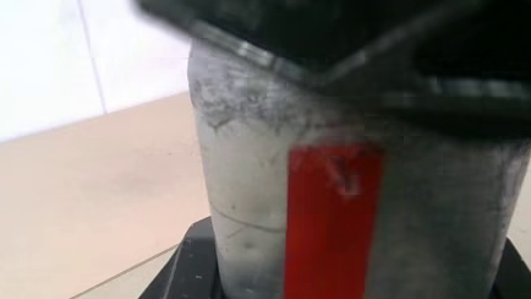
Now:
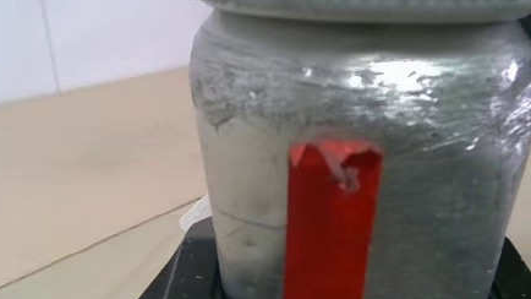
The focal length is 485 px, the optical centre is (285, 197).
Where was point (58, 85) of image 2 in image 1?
[104, 105]
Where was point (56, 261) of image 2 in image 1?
[85, 292]
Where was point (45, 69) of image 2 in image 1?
[89, 92]
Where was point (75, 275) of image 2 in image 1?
out of view
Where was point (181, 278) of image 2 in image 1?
on the gripper
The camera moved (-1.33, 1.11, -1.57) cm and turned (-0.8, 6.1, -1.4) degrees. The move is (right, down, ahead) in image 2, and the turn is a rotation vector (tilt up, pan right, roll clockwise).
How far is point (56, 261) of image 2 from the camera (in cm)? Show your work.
Match in image 1: (85, 292)
Lens distortion: small
Without the rotation = (85, 292) rotated by (0.8, -6.1, 1.4) degrees = (20, 284)
Shift in x = 20 - 56 = -36 px
Pixels from centre = 20 - 285 = -265 px
Depth = (focal length · move right - pixels from centre · move ahead) / shift = (485 · (-1.33) - (-265) · (-1.57)) / (-36) = (-645.05 - 416.05) / (-36) = -1061.1 / (-36) = 29.5 cm
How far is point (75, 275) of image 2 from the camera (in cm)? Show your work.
Match in image 1: out of view, so can't triangulate
Estimated depth ≈ 27.9 cm
